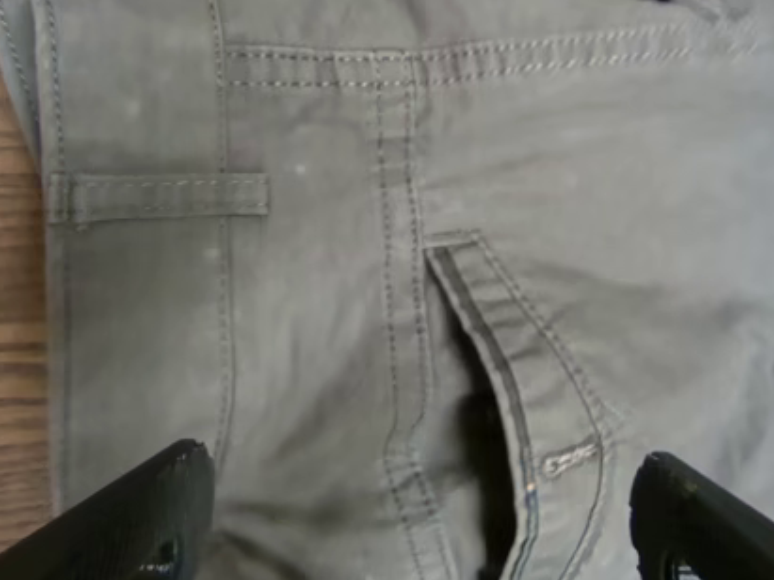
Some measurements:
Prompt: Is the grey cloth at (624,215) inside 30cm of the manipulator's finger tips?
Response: yes

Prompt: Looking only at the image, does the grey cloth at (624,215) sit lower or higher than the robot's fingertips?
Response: higher

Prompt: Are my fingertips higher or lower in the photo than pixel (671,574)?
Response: higher

